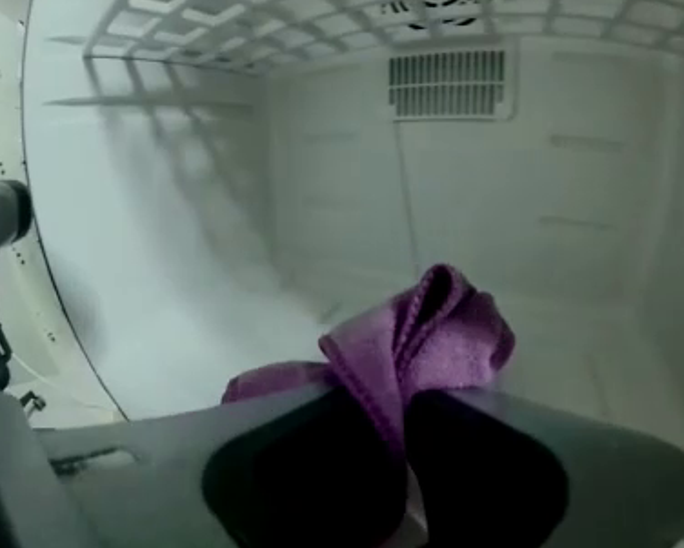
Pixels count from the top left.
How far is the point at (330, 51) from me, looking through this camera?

approximately 0.183 m

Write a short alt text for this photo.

Gripper holding a cloth inside a white compartment

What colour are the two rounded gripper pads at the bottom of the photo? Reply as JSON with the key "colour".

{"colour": "black"}

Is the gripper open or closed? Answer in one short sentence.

The gripper is closed on the fabric between its fingers.

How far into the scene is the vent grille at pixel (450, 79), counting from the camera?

approximately 0.156 m

